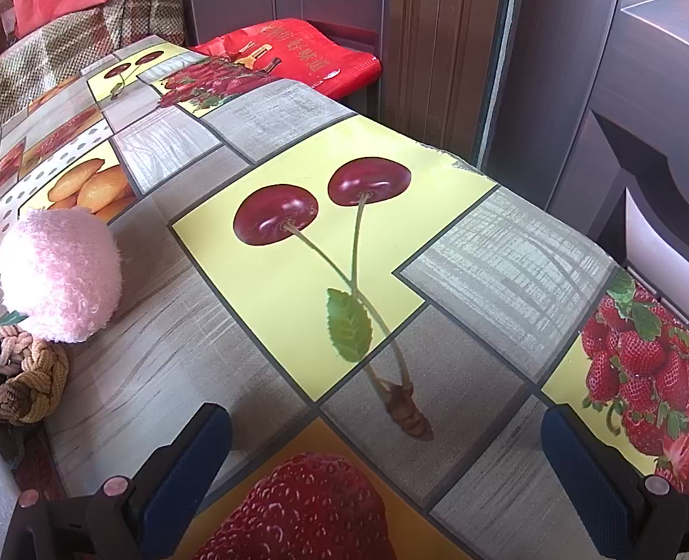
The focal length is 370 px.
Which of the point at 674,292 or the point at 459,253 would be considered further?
the point at 674,292

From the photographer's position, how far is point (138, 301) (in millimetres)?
143

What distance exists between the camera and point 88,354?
5.06 inches

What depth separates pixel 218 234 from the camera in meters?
0.162

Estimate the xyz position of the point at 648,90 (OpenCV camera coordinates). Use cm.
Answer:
(26.8, -18.2, 21.7)

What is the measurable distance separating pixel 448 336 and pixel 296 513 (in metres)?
0.076

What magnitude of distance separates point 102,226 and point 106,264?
2.3cm

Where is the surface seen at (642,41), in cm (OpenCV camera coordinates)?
(25.4, -22.3, 19.5)

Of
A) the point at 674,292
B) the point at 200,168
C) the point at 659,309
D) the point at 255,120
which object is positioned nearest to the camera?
the point at 659,309

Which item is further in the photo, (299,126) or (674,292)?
(674,292)

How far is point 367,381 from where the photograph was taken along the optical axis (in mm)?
114

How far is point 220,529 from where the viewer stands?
0.089 metres

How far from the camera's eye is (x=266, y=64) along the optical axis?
53.8 cm

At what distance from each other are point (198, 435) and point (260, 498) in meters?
0.028

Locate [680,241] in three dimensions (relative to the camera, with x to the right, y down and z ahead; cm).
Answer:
(34.1, -4.7, 26.1)

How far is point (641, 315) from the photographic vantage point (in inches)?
4.53

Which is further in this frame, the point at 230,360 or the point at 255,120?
the point at 255,120

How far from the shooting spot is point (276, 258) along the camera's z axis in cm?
14.9

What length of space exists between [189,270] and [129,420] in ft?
0.223

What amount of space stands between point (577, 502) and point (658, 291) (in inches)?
15.26

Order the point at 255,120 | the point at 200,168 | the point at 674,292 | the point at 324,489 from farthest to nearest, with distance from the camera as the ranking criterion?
the point at 674,292 → the point at 255,120 → the point at 200,168 → the point at 324,489

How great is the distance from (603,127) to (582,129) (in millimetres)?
26

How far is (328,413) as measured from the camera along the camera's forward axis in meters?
0.109
